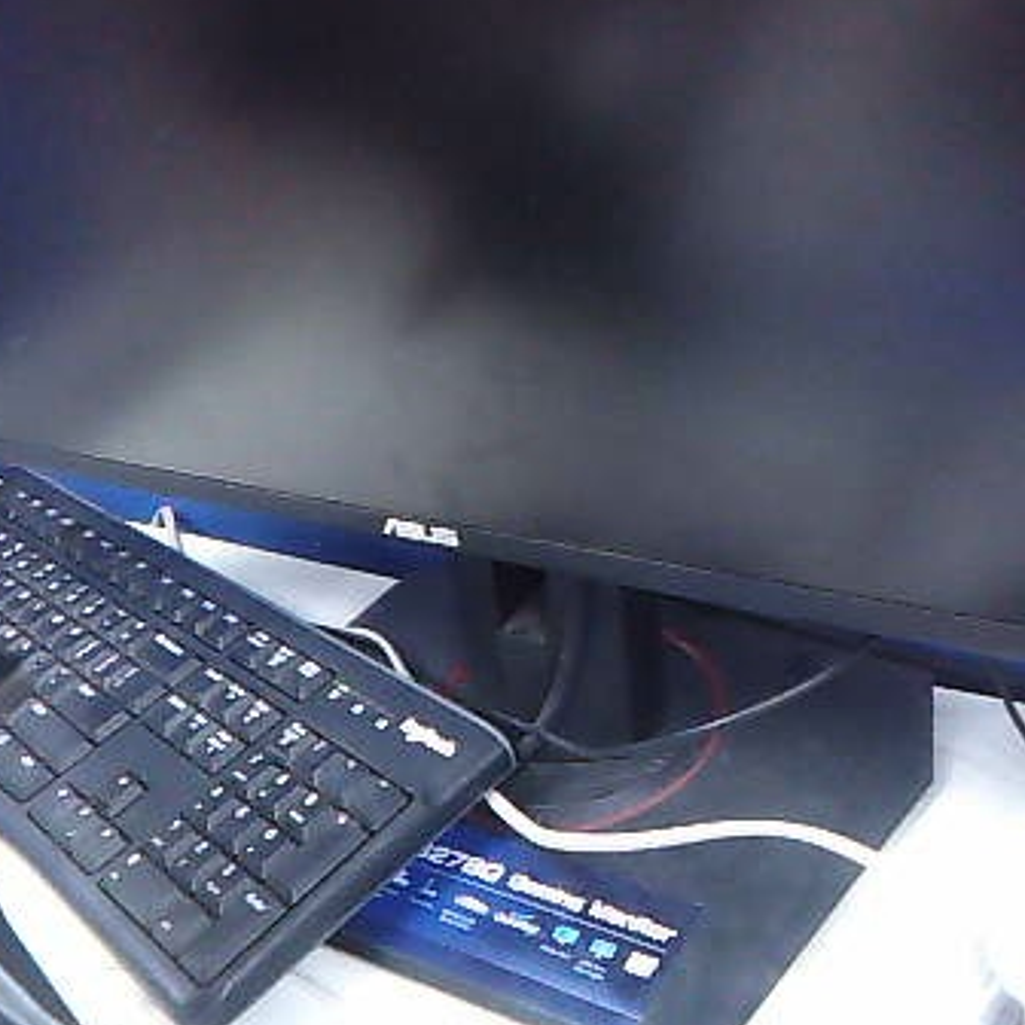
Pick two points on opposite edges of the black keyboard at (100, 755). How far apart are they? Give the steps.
Physical size ≈ 14.4 cm
Edges: (12, 843), (260, 599)
Size in the image = √((260 − 12)² + (843 − 599)²) = 348 px
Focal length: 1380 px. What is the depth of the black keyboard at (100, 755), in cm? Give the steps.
Distance = focal length × physical size / size in the image = 1380 × 14.4 / 348 = 57.1 cm
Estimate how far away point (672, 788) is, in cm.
51.4
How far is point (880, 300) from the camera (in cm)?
30.4
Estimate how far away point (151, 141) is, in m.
0.394
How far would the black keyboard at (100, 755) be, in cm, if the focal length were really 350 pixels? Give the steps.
Distance = focal length × physical size / size in the image = 350 × 14.4 / 348 = 14.5 cm
